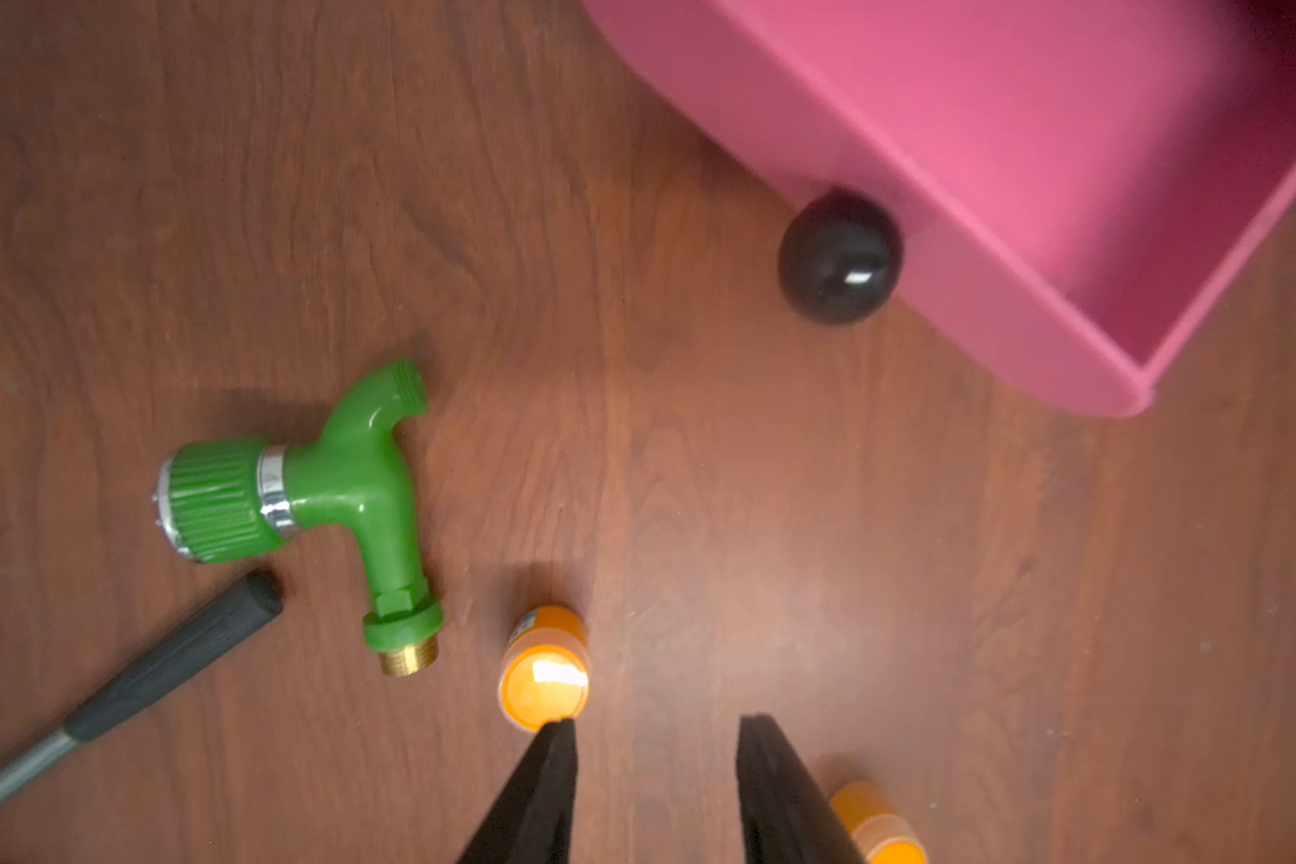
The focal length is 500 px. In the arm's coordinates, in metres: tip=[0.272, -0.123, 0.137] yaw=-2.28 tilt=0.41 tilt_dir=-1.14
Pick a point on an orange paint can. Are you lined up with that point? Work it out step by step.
Orange paint can: pixel (546, 680)
Spot straight below the gripper: (611, 540)
Error right in the image ≈ -0.027 m
Error up in the image ≈ -0.039 m
Image right, in the arm's axes = (cos(yaw), sin(yaw)) = (cos(-2.28), sin(-2.28)) = (-0.651, -0.759)
Image up, in the arm's axes = (-sin(yaw), cos(yaw)) = (0.759, -0.651)
Move = error right · image right + error up · image up = -0.027 · (-0.651, -0.759) + (-0.039) · (0.759, -0.651) = (-0.012, 0.046) m
Goal = tip + move = (0.272, -0.123) + (-0.012, 0.046) = (0.260, -0.077) m
Length of the move = √((-0.012)² + 0.046²) = 0.048 m
Lined up (within 0.02 m)? 0.048 ≥ 0.02, so no
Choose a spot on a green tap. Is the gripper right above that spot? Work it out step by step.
Green tap: pixel (326, 493)
Spot straight below the gripper: (611, 540)
Error right in the image ≈ -0.098 m
Error up in the image ≈ 0.028 m
Image right, in the arm's axes = (cos(yaw), sin(yaw)) = (cos(-2.28), sin(-2.28)) = (-0.651, -0.759)
Image up, in the arm's axes = (-sin(yaw), cos(yaw)) = (0.759, -0.651)
Move = error right · image right + error up · image up = -0.098 · (-0.651, -0.759) + 0.028 · (0.759, -0.651) = (0.085, 0.056) m
Goal = tip + move = (0.272, -0.123) + (0.085, 0.056) = (0.357, -0.067) m
Length of the move = √(0.085² + 0.056²) = 0.102 m
Lined up (within 0.02 m)? 0.102 ≥ 0.02, so no
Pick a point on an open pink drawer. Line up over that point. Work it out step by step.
Open pink drawer: pixel (1044, 182)
Spot straight below the gripper: (611, 540)
Error right in the image ≈ 0.114 m
Error up in the image ≈ 0.113 m
Image right, in the arm's axes = (cos(yaw), sin(yaw)) = (cos(-2.28), sin(-2.28)) = (-0.651, -0.759)
Image up, in the arm's axes = (-sin(yaw), cos(yaw)) = (0.759, -0.651)
Move = error right · image right + error up · image up = 0.114 · (-0.651, -0.759) + 0.113 · (0.759, -0.651) = (0.012, -0.160) m
Goal = tip + move = (0.272, -0.123) + (0.012, -0.160) = (0.284, -0.283) m
Length of the move = √(0.012² + (-0.160)²) = 0.160 m
Lined up to begin with (within 0.02 m)? 0.160 ≥ 0.02, so no
